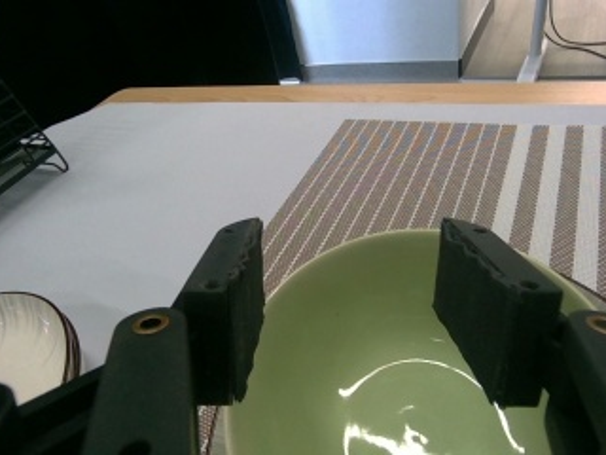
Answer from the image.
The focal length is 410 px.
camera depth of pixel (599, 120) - 30.1 cm
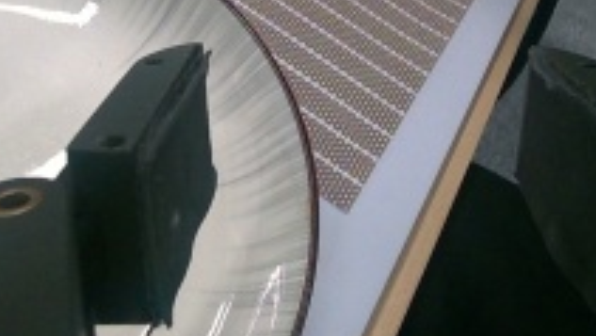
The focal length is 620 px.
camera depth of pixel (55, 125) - 17.4 cm
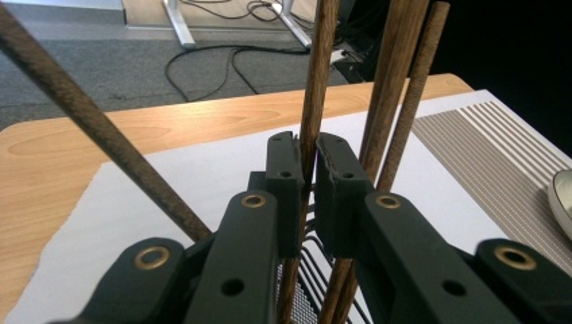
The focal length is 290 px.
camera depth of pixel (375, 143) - 11.3 cm
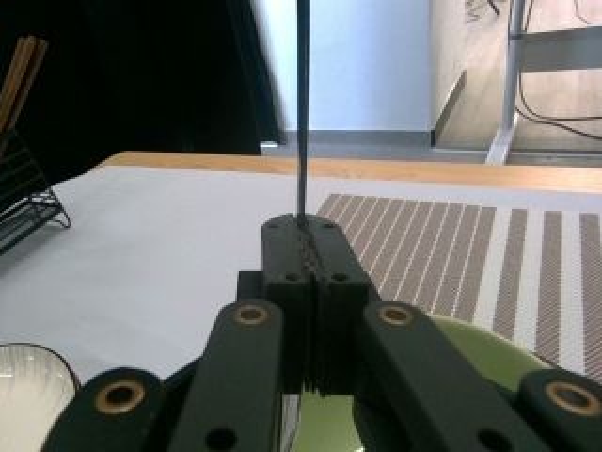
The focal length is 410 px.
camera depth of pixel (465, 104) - 211.3 cm
